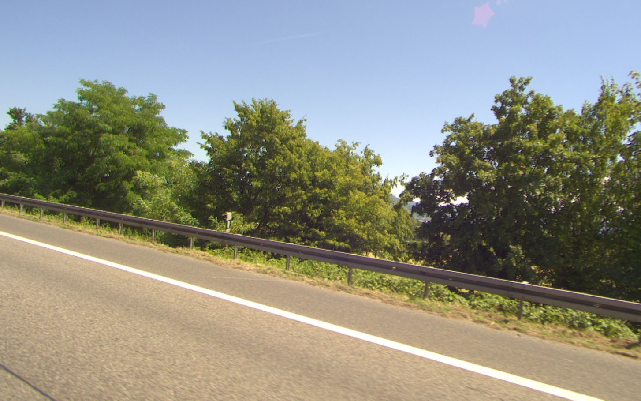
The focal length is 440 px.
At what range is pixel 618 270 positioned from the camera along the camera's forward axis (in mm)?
11644

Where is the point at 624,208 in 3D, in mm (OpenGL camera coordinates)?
(9187, -226, -12426)

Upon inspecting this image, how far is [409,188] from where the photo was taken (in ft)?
48.1

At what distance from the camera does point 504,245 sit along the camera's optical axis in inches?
515

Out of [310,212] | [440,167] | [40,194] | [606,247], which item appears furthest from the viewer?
[40,194]

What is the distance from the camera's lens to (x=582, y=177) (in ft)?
47.3

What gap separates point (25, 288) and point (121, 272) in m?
2.32

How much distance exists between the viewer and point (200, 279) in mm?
9254

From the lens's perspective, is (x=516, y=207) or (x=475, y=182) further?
(x=475, y=182)

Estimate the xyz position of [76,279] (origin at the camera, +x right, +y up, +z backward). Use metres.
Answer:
(-4.12, -1.31, -7.72)

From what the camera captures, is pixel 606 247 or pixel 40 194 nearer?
pixel 606 247

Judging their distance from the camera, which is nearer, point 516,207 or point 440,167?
point 516,207

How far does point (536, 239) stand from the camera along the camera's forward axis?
12.6 metres

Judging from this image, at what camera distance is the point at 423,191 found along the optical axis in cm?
1423

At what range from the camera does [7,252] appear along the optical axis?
387 inches

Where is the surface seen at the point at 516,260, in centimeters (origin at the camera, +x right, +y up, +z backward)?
(567, -167, -1207)

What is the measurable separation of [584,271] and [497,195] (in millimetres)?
3201

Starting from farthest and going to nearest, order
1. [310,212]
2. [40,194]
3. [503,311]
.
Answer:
[40,194] > [310,212] > [503,311]

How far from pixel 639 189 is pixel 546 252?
294cm

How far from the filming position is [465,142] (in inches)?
567

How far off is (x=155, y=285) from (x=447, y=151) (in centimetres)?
1026

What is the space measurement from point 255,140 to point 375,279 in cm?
942

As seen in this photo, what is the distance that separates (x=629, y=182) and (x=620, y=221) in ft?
3.67
